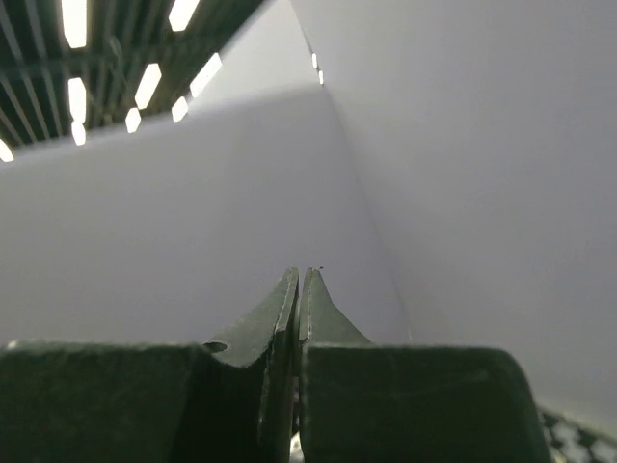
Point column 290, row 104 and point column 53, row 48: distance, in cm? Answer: Approximately 322.9 cm.
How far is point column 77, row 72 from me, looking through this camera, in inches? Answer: Approximately 141.1 in.
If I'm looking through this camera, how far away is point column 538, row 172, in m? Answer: Approximately 0.692 m.
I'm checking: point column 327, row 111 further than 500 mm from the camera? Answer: Yes.
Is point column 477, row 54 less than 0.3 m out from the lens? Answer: No.
